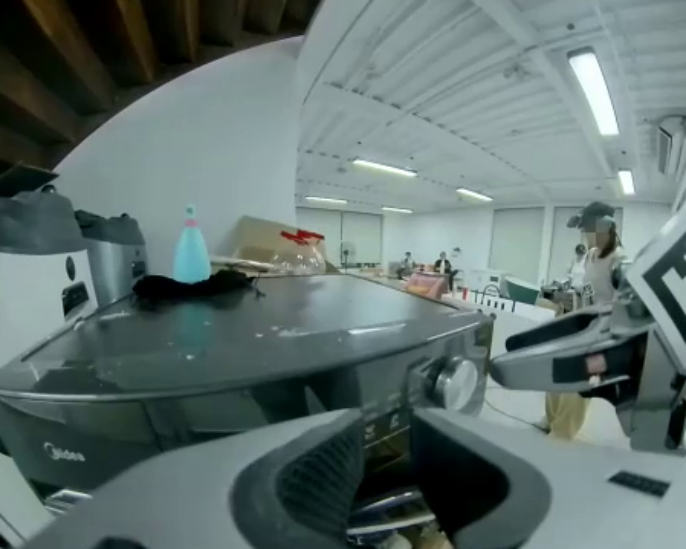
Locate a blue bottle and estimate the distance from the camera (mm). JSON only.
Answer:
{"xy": [191, 246], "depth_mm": 467}

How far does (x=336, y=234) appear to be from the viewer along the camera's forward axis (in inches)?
246.89

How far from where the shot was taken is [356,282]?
58.9 centimetres

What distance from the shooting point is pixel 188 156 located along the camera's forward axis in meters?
1.244

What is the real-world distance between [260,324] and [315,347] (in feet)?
0.310

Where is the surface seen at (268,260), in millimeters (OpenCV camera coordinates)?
(-450, -85, 1392)

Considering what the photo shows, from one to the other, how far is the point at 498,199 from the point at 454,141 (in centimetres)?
284.4

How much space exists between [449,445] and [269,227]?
1.579 m

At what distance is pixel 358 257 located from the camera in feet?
19.842

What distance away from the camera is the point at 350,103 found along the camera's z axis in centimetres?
227.7

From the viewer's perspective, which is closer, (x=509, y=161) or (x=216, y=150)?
(x=216, y=150)

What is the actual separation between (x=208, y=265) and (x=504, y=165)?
467.2 cm

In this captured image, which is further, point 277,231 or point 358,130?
point 358,130

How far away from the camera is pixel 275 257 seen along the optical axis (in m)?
0.986

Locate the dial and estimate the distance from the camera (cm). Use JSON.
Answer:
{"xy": [456, 386], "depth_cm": 21.1}

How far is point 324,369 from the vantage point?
16.7 centimetres

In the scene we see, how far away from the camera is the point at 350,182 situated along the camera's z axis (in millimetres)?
5536

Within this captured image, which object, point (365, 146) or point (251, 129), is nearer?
point (251, 129)

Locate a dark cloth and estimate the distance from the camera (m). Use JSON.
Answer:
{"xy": [199, 289], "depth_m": 0.421}

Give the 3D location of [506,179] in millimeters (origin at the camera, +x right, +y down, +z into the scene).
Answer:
(3183, -2009, 3775)
